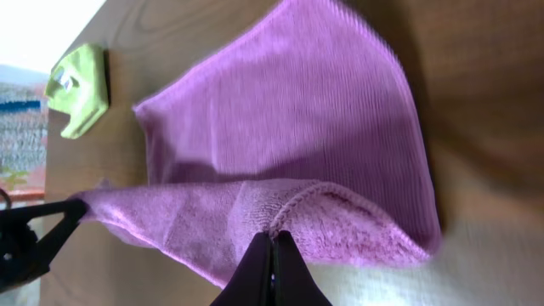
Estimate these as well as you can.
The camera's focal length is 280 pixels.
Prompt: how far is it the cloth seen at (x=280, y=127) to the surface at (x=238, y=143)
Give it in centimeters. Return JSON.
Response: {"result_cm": 4.4}

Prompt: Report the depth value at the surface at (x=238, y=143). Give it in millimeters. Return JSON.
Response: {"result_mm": 224}

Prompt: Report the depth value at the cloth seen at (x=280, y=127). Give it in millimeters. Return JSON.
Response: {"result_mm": 197}

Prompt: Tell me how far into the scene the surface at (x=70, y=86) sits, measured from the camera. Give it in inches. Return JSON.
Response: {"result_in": 19.0}

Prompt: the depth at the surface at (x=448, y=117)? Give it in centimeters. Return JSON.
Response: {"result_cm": 13.2}

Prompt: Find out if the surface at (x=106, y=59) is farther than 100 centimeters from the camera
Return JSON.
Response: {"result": false}

